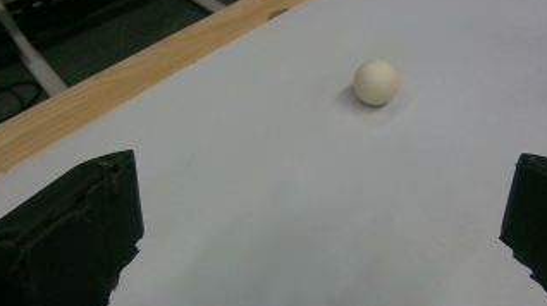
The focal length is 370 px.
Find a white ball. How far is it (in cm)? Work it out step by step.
Position in the image: (377, 79)
Edge pixels: (360, 98), (393, 66)
Size in pixels = √((393 − 360)² + (98 − 66)²) = 46 px
Real size ≈ 3.9 cm
Distance = focal length × real size / size in pixels = 370 × 3.9 / 46 = 31.4 cm
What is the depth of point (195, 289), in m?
0.238
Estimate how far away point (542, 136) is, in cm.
30.7
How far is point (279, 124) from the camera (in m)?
0.331
